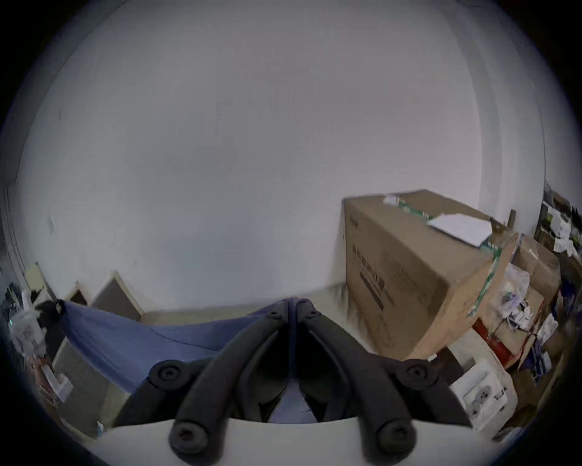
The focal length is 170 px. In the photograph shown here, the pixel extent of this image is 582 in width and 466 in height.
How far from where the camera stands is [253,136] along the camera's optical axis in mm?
622

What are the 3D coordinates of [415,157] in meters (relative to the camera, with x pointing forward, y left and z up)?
(0.704, -0.666, 0.408)

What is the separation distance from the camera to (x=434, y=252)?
12.71 inches

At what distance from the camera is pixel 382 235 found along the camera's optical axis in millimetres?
490

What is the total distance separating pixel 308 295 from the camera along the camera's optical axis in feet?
3.131

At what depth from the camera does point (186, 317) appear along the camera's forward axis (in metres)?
0.884

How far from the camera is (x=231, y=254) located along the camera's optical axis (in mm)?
821

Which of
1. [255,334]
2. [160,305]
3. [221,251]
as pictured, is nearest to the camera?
[255,334]

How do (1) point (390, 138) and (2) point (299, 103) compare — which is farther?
(1) point (390, 138)

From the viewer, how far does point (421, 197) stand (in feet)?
2.236

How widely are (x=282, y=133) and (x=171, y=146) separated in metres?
0.494

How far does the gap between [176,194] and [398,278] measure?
0.919m

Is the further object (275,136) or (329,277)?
(329,277)

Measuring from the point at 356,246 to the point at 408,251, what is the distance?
354 mm

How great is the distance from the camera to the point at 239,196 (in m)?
0.717

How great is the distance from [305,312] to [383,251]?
49.6 cm

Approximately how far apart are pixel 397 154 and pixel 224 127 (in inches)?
32.12

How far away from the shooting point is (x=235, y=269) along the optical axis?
859mm

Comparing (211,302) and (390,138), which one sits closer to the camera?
(390,138)

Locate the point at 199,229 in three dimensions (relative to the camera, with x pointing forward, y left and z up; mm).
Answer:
(749, 439, 18)

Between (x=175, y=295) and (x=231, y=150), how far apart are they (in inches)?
35.94

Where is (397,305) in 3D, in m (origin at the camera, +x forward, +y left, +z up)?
(0.430, -0.323, -0.221)

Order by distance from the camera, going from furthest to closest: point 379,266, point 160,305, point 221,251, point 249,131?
point 160,305
point 221,251
point 249,131
point 379,266
